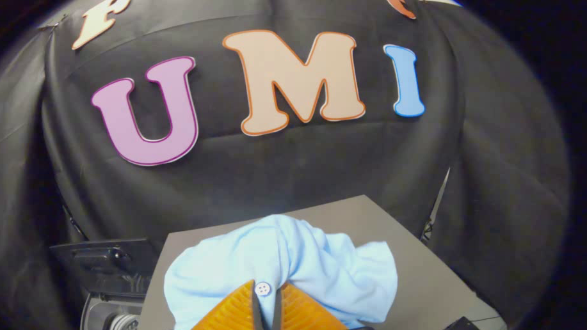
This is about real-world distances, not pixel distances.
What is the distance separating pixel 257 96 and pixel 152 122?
254 millimetres

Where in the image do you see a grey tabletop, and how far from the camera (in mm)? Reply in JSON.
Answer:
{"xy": [418, 279], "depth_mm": 184}

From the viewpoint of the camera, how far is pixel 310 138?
0.514m

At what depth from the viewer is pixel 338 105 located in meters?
0.502

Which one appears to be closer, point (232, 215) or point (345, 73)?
point (345, 73)

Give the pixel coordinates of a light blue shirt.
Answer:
(296, 266)

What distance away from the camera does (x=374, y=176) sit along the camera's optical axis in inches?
24.12

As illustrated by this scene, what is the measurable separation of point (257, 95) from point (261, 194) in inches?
11.05

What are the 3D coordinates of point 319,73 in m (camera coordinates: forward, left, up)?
(0.456, -0.066, 0.254)

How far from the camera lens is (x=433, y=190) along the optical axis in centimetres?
72.4

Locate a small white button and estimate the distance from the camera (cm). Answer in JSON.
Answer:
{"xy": [262, 289], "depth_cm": 10.7}

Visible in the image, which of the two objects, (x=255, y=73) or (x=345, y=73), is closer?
(x=255, y=73)

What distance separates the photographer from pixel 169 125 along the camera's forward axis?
41.7 centimetres

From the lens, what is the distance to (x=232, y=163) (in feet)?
1.588

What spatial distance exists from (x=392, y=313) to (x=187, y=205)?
52.8 centimetres

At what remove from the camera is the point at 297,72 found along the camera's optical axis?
1.448 feet

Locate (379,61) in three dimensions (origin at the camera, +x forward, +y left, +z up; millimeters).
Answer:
(490, -250, 348)

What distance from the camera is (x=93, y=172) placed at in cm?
39.0

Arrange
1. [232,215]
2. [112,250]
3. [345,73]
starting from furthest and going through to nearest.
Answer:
[232,215], [345,73], [112,250]

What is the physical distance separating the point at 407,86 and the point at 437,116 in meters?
0.181
